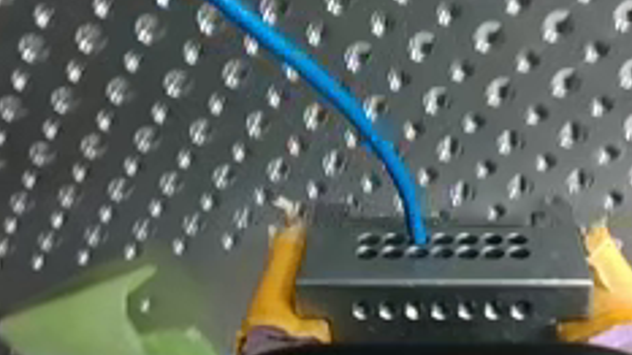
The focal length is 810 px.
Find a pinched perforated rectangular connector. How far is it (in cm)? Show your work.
Location: (486, 285)
Edges: (299, 270), (589, 270)
Apparent size = 589 − 299 = 290 px
Actual size ≈ 4.4 cm
Distance from the camera = focal length × actual size ÷ apparent size = 810 × 4.4 ÷ 290 = 12.3 cm
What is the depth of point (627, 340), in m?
0.123
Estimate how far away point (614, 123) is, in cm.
25.9
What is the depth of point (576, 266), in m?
0.124
